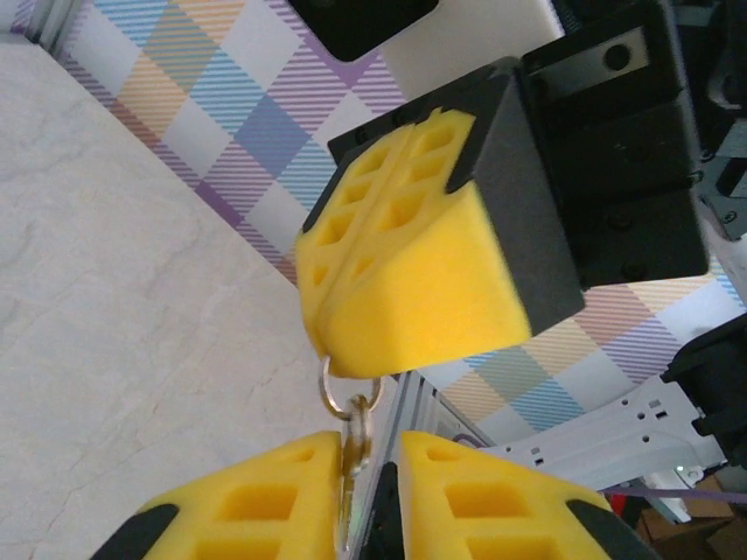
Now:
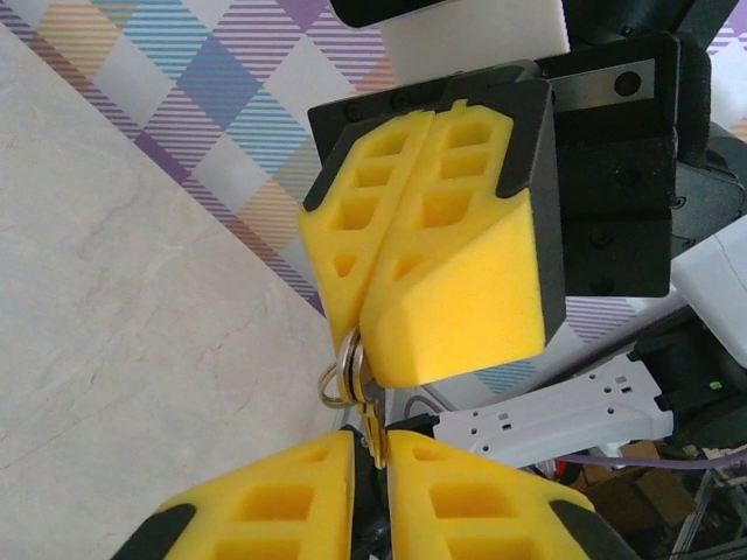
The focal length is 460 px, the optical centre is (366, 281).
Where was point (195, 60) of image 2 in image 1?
[251, 116]
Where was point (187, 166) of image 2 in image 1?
[241, 211]
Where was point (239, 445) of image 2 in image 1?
hidden
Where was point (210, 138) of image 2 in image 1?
[263, 185]
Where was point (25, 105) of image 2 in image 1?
[105, 162]
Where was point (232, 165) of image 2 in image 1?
[282, 209]
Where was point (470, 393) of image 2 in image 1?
[512, 432]
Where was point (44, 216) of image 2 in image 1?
[118, 260]
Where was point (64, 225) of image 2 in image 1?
[134, 268]
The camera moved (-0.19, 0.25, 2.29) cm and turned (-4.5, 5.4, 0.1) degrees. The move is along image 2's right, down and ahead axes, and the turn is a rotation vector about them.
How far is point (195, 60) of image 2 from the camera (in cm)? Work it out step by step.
Match in image 1: (251, 116)
Lens distortion: small
Without the rotation = (251, 116) rotated by (4.5, -5.4, -0.1) degrees = (199, 69)
Disparity in y = 69 - 60 = 9 px, too small to triangulate
Estimated depth ≈ 60.3 cm
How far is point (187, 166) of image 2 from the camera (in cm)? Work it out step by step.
Match in image 1: (241, 211)
Lens distortion: small
Without the rotation = (241, 211) rotated by (4.5, -5.4, -0.1) degrees = (191, 171)
Disparity in y = 171 - 166 = 5 px, too small to triangulate
Estimated depth ≈ 67.8 cm
